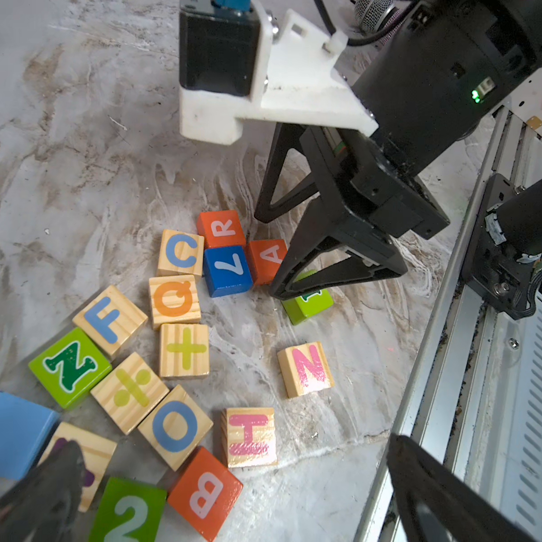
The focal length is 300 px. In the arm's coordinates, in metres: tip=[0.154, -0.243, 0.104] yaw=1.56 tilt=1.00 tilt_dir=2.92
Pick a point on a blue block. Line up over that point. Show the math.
Blue block: pixel (5, 443)
Going straight down, the gripper lands at: (194, 455)
Offset right in the image ≈ -0.088 m
Offset up in the image ≈ 0.004 m
Image right, in the arm's axes = (cos(yaw), sin(yaw)) = (cos(1.56), sin(1.56)) = (0.011, 1.000)
Image up, in the arm's axes = (-sin(yaw), cos(yaw)) = (-1.000, 0.011)
Move = offset right × image right + offset up × image up = -0.088 × (0.011, 1.000) + 0.004 × (-1.000, 0.011) = (-0.005, -0.088) m
Goal = tip + move = (0.154, -0.243) + (-0.005, -0.088) = (0.149, -0.331) m
Length of the move = √((-0.005)² + (-0.088)²) = 0.088 m
Lined up before moving (within 0.02 m)? 0.088 ≥ 0.02, so no
